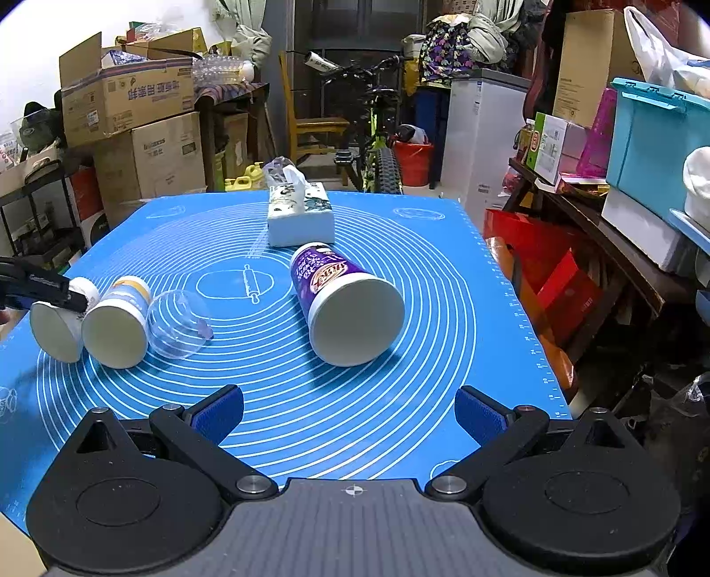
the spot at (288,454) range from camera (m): 0.213
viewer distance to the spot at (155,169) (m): 0.914
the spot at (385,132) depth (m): 1.043
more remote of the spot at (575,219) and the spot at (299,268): spot at (575,219)
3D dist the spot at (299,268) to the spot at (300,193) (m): 0.166
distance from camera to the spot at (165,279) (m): 0.376
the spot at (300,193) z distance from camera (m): 0.419
